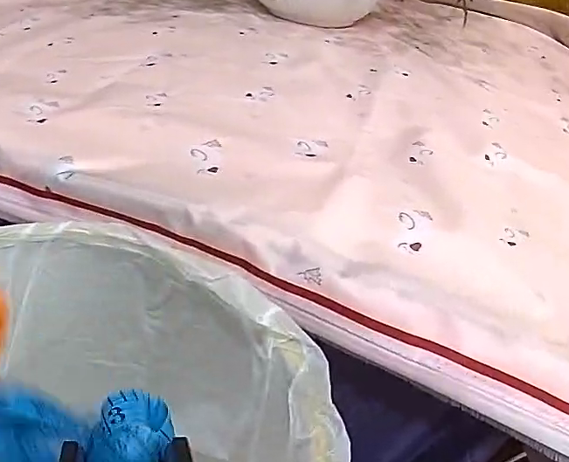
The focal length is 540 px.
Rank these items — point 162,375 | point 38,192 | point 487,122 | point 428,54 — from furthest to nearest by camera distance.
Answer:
point 428,54 > point 487,122 > point 162,375 > point 38,192

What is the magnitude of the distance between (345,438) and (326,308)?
0.211 feet

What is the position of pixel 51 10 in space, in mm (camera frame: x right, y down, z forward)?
(-257, -277, 572)

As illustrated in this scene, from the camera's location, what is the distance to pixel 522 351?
234 mm

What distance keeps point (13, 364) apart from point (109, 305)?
0.271ft

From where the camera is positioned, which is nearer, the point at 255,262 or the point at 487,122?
the point at 255,262

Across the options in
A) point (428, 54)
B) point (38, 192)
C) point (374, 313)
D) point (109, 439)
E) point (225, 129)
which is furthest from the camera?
point (428, 54)

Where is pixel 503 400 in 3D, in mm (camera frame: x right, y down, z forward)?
(105, 71, 228)

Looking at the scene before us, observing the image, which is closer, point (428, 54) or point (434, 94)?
point (434, 94)

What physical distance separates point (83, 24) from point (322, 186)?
371 mm

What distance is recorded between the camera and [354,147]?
36.0 centimetres

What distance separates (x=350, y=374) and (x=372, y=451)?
28.4 cm

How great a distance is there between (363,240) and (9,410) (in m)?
0.195

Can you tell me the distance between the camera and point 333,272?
0.251m

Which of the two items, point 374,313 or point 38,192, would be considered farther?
point 38,192

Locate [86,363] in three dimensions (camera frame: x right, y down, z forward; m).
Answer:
(-0.127, 0.086, 0.328)

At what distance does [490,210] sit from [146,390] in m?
0.252

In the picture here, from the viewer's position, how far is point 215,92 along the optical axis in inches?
15.92

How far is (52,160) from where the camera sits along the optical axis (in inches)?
11.37

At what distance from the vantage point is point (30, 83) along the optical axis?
0.392m

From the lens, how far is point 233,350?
268mm

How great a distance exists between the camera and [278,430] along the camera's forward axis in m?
0.226

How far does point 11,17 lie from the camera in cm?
55.1
